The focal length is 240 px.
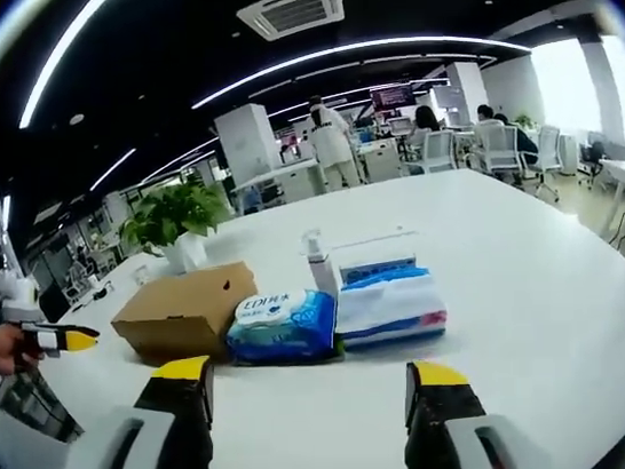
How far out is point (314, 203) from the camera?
1074mm

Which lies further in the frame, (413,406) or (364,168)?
(364,168)

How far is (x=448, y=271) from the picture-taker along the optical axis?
36.0 cm

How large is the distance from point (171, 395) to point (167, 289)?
399 mm

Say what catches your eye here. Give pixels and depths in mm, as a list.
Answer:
- blue-and-white carton (377, 264): 339 mm

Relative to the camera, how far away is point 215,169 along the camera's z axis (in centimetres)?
557.5

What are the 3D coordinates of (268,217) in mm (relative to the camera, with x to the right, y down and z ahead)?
(-199, -76, 1084)

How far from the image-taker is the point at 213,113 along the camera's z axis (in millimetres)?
4849

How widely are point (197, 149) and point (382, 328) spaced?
633.4 cm

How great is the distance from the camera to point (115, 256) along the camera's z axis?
158.01 inches

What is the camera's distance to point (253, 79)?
366.1 centimetres

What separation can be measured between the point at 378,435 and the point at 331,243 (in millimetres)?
481

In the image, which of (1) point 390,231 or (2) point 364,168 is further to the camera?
(2) point 364,168

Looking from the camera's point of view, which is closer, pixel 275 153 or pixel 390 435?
pixel 390 435

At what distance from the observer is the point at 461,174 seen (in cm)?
89.4

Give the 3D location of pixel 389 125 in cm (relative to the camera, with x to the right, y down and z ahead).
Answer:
(111.1, -159.4, 312.5)

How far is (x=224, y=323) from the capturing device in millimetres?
322

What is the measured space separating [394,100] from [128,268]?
3511 mm
